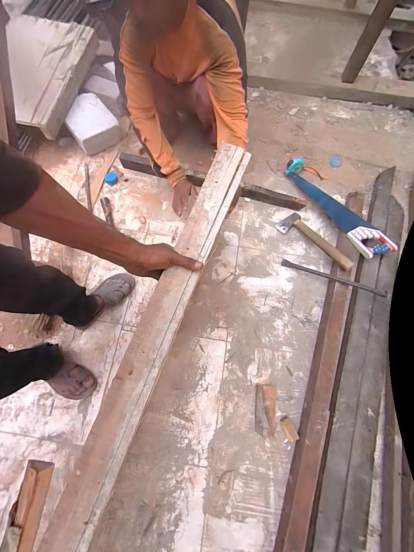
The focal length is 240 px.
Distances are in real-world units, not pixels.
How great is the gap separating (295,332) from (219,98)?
0.84 m

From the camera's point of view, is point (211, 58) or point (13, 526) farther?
point (211, 58)

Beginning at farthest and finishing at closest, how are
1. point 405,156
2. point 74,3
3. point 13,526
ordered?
1. point 74,3
2. point 405,156
3. point 13,526

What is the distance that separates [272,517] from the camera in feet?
2.33

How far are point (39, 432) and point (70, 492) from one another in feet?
1.87

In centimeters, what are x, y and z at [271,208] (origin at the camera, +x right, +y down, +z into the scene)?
(28.9, -30.2, 105.6)

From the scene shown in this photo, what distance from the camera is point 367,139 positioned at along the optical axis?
114.8 cm

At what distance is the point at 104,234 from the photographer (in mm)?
371

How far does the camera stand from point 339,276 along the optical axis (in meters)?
0.92

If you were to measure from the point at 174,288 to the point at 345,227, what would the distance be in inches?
33.72

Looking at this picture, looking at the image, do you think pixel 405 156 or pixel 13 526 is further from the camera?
pixel 405 156

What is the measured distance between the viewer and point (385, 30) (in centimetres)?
147.3

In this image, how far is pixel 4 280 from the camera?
0.53 m

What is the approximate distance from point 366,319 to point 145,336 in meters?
0.81

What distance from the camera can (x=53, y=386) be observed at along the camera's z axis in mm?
786

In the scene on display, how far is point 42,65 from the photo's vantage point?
1053 mm

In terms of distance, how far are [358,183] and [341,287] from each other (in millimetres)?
532

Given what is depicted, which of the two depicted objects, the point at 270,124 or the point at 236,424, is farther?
the point at 270,124

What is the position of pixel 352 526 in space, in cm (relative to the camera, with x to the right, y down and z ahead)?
(41.2, 71.0, 67.1)

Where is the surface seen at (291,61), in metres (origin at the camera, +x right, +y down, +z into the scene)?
(0.461, -1.169, 1.290)

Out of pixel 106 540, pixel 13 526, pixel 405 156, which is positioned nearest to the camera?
pixel 13 526

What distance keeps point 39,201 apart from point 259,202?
915 millimetres

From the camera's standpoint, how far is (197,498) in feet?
2.37
